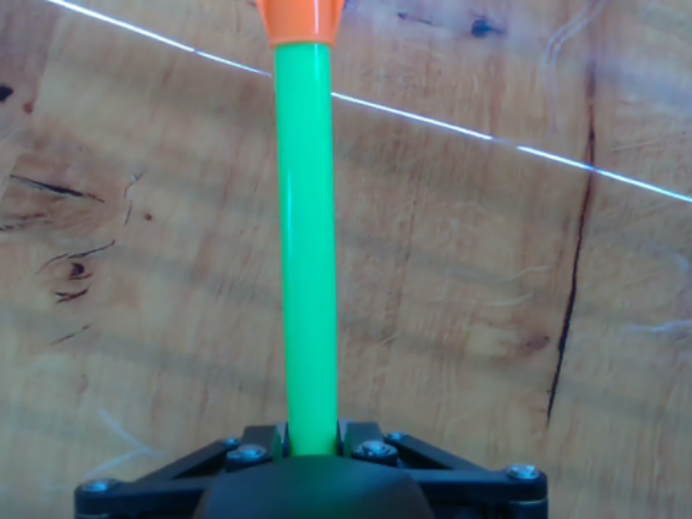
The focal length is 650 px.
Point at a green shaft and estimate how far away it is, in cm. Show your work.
Position in the image: (300, 67)
Opposite edges: (281, 250), (333, 248)
Span in pixels = √((333 - 281)² + (250 - 248)²) = 52 px
Physical span ≈ 1.1 cm
Depth = focal length · physical span / span in pixels = 650 · 1.1 / 52 = 13.8 cm
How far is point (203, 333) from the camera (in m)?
0.300
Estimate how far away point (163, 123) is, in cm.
30.9
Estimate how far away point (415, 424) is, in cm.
30.5
